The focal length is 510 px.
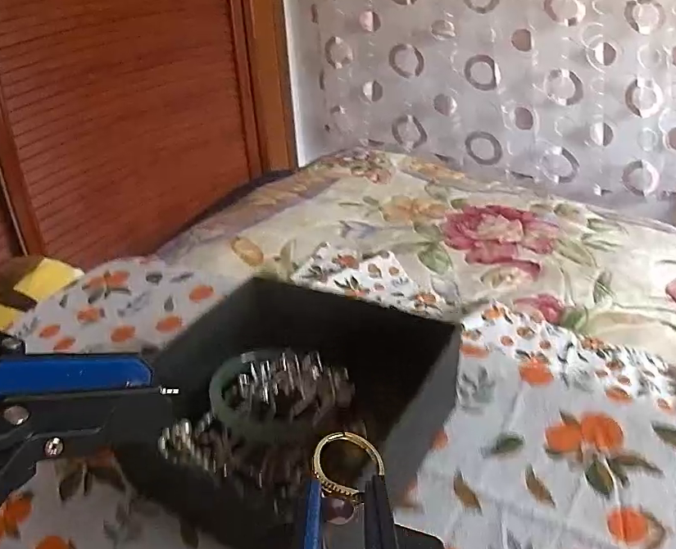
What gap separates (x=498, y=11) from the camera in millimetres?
1725

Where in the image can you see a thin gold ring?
(345, 459)

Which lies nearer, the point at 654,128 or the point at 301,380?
the point at 301,380

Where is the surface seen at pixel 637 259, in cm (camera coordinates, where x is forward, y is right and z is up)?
(96.0, 64.3, 5.8)

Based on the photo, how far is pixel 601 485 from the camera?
0.206 meters

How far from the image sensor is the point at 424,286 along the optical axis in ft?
3.010

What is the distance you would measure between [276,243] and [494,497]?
0.844 meters

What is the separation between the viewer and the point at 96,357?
0.148 metres

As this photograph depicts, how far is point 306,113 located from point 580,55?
1280 mm

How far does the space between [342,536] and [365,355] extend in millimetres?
113

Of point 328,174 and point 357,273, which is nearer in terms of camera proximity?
point 357,273

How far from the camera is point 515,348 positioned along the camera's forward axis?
28.66 inches

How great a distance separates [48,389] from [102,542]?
116 mm

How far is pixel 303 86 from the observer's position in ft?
7.584

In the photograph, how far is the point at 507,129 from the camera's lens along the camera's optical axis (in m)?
1.938

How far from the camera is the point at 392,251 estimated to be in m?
1.029

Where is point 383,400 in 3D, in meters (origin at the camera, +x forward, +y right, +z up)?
(0.257, 0.024, -0.065)

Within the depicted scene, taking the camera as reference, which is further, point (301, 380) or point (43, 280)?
point (43, 280)
